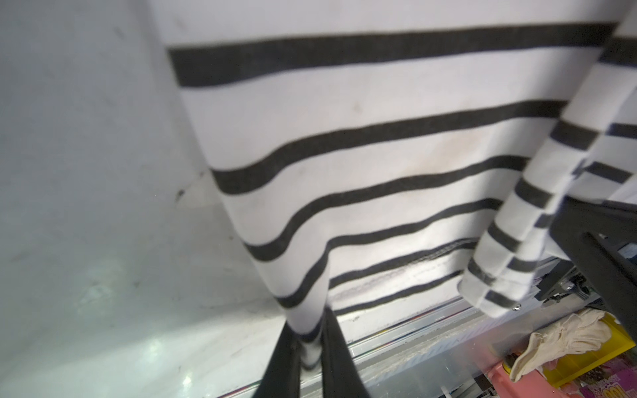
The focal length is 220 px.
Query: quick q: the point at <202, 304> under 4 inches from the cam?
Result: Yes
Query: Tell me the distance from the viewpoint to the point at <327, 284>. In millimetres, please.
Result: 86
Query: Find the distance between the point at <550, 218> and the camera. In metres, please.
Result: 0.068
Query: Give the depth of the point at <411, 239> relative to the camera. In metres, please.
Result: 0.088
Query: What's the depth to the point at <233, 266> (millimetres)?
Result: 74
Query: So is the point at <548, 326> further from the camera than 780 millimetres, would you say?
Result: No
